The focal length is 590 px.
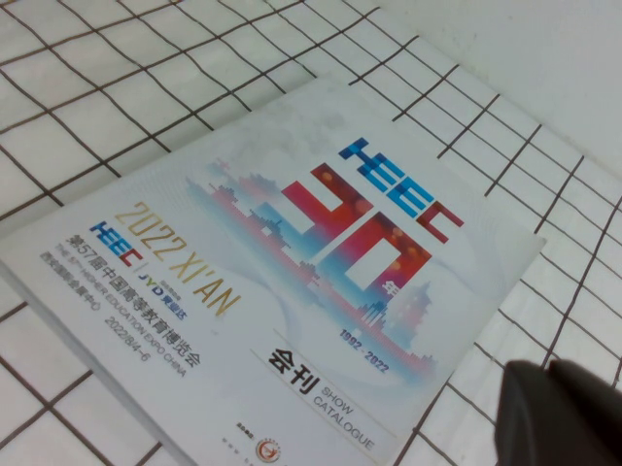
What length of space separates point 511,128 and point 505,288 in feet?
0.617

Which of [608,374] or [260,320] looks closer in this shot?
[260,320]

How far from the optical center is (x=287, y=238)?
1.194 feet

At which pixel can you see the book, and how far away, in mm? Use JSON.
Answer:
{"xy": [283, 282], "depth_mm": 344}

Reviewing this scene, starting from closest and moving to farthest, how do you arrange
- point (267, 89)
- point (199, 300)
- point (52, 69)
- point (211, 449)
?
point (211, 449)
point (199, 300)
point (52, 69)
point (267, 89)

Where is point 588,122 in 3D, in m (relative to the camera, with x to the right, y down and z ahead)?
(0.249, -0.110, 0.530)

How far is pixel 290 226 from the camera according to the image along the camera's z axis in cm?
37.0

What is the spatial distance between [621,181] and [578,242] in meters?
0.117

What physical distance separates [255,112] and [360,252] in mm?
129

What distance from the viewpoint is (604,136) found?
1.735 ft

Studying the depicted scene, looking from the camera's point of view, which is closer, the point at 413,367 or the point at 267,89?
the point at 413,367

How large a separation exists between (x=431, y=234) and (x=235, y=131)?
0.153m

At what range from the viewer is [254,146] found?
1.311ft

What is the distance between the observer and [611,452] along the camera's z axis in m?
0.082

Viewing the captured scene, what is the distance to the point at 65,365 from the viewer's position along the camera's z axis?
0.911ft

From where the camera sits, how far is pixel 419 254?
0.398 metres

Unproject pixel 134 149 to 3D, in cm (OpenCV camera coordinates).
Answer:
(-10.8, -6.0, 36.6)

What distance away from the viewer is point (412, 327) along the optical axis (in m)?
0.360
